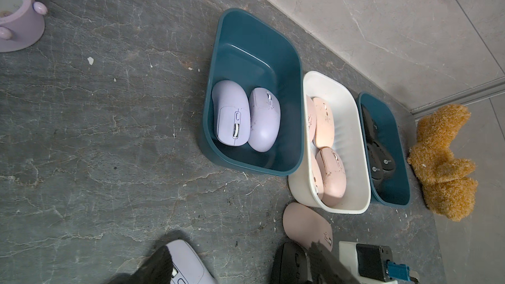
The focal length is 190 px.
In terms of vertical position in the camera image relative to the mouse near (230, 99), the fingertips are further down.
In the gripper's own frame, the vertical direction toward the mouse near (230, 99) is up.
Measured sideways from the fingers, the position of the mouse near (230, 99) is 0.7 in to the left.
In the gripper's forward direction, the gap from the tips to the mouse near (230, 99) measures 9.1 in.
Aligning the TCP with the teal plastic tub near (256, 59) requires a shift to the right.
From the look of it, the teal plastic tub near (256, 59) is 15.0 in from the camera.
